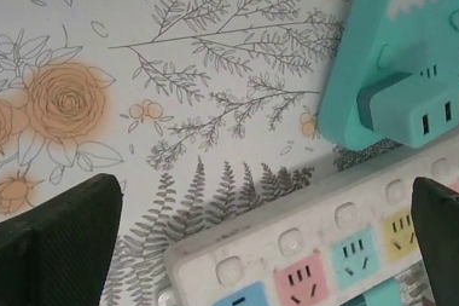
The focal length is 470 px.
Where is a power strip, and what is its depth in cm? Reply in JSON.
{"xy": [260, 275], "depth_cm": 28.4}
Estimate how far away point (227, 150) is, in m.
0.300
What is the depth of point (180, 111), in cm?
28.4
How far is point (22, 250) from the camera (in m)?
0.091
